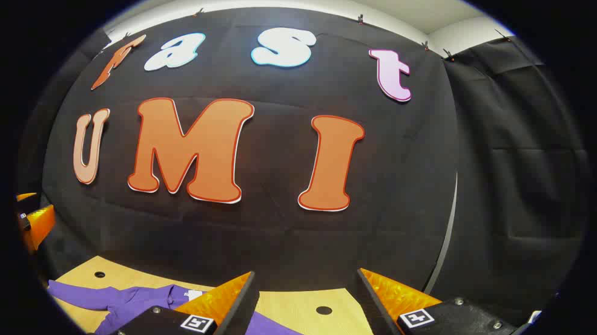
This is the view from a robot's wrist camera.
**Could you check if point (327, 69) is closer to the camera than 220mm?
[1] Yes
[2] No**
2

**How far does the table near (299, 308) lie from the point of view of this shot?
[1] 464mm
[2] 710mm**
1

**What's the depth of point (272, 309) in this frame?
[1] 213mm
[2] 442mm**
2

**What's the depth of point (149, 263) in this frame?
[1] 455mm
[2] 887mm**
1

